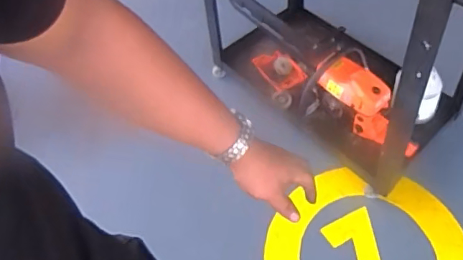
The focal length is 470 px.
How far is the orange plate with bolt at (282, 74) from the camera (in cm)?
180.4
